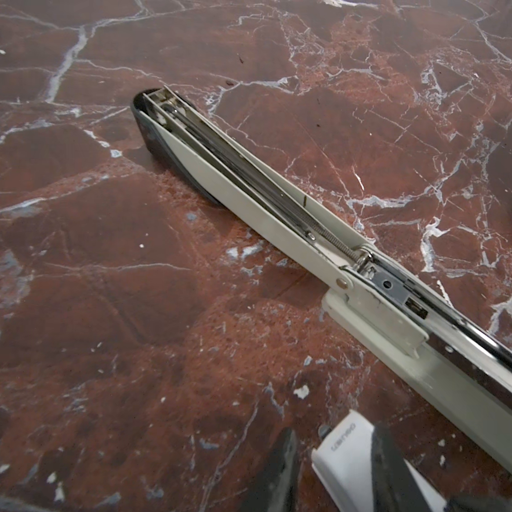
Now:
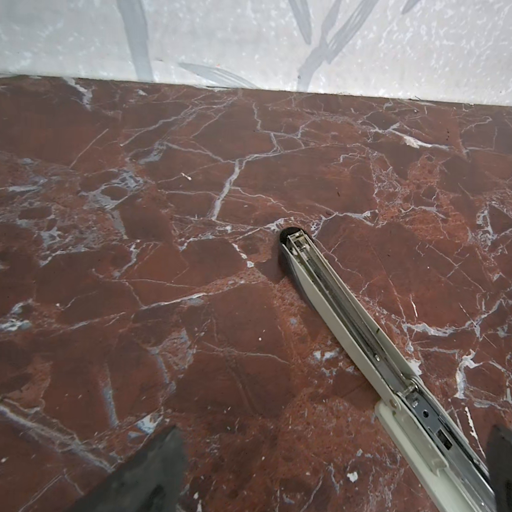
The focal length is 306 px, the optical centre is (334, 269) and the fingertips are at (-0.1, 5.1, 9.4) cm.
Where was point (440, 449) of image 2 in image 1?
[414, 320]
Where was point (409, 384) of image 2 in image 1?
[359, 255]
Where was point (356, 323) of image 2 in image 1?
[274, 197]
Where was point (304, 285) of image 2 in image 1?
[186, 163]
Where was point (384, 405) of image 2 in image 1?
[333, 294]
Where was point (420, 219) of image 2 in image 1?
[353, 83]
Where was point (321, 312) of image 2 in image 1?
[217, 194]
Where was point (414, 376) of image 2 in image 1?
[365, 244]
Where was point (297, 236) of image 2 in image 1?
[164, 97]
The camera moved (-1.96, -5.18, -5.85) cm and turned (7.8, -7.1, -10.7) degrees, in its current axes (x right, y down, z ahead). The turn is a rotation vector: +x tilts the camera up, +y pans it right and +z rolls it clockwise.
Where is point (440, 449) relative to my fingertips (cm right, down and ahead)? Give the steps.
Match in image 1: (414, 320)
Lens distortion: small, but non-square pixels can throw off triangulation
Depth ≈ 17.6 cm
Right of the camera ≈ 6.1 cm
Down from the camera ≈ 9.7 cm
From the fingertips = (right, down, depth) - fingertips = (6.1, 9.7, 17.6) - (-0.1, 5.1, 9.4) = (6.2, 4.6, 8.2) cm
Between the fingers? no
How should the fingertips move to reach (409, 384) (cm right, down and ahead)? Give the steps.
Match in image 1: (359, 255)
Lens distortion: small, but non-square pixels can throw off triangulation
Depth ≈ 19.4 cm
Right of the camera ≈ 4.7 cm
Down from the camera ≈ 6.8 cm
From the fingertips = (right, down, depth) - fingertips = (4.7, 6.8, 19.4) - (-0.1, 5.1, 9.4) = (4.8, 1.7, 10.0) cm
Between the fingers? no
